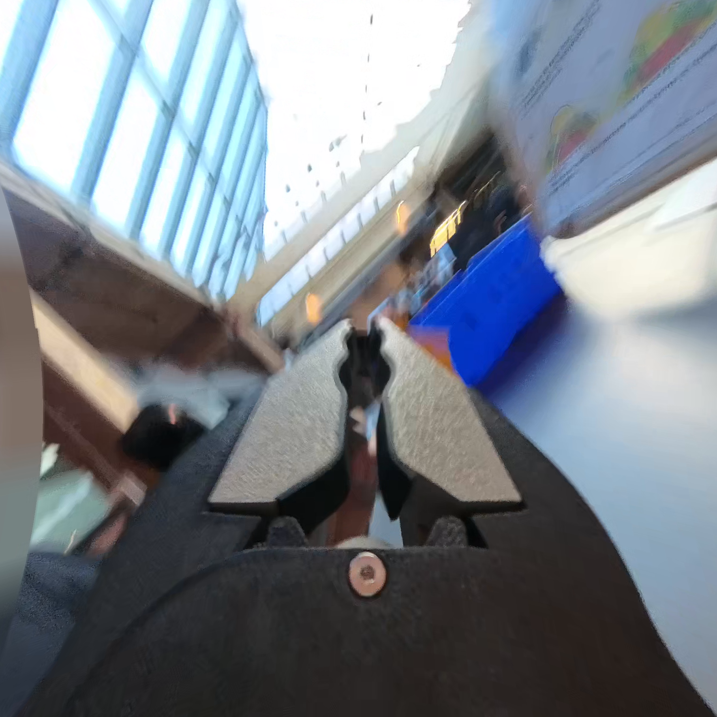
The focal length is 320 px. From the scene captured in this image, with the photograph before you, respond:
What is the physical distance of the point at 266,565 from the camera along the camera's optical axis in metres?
0.051

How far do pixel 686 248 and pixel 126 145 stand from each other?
16.025ft

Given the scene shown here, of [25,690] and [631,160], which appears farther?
[631,160]

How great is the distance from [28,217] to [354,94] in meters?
4.597

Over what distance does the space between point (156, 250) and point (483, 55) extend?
5.680 meters

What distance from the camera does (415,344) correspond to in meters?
0.116

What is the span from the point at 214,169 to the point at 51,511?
4848 mm

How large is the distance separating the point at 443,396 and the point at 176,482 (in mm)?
69

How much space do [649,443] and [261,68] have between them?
5.635 metres

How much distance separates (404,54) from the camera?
4.520 meters

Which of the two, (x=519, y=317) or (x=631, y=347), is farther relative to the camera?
(x=519, y=317)

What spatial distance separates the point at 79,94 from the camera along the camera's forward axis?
290.0 cm

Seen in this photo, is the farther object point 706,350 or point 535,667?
point 706,350

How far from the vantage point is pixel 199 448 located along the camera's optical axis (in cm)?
7.6

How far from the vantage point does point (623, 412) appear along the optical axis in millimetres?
194

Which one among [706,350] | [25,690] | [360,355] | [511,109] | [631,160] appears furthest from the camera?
[511,109]

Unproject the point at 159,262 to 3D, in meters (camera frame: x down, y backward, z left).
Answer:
(-1.271, -4.268, 2.626)

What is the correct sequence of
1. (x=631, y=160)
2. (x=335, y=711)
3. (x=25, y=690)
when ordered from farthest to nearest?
(x=631, y=160) → (x=25, y=690) → (x=335, y=711)

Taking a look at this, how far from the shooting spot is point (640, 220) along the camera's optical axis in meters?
0.411

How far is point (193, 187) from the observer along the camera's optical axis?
4.672m

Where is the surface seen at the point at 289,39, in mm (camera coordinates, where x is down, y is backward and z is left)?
(-3890, -3873, 829)

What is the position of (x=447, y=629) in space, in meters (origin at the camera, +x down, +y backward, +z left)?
(0.038, -0.044, -0.012)

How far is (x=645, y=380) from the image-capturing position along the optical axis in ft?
0.655
